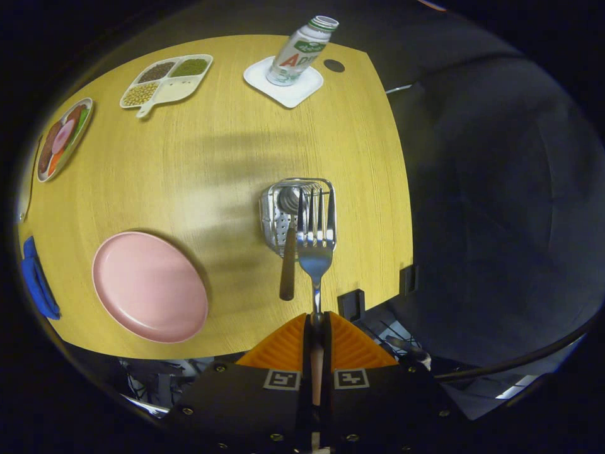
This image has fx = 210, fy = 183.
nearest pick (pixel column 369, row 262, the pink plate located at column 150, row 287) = the pink plate located at column 150, row 287
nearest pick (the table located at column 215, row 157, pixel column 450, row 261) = the table located at column 215, row 157
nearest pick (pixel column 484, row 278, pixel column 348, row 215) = pixel column 348, row 215
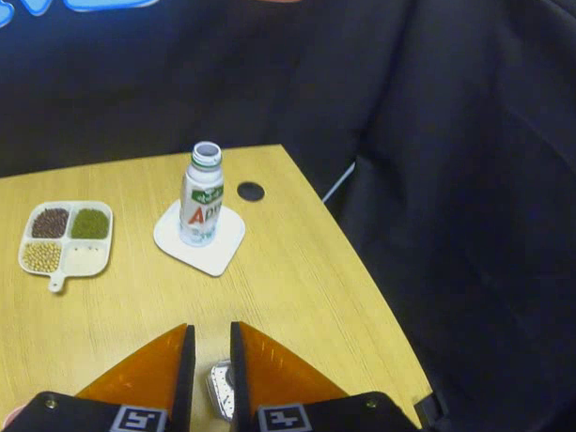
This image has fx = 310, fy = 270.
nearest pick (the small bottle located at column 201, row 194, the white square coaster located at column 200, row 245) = the small bottle
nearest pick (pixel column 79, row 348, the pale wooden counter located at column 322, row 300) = pixel column 79, row 348
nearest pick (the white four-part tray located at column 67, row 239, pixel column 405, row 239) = the white four-part tray located at column 67, row 239
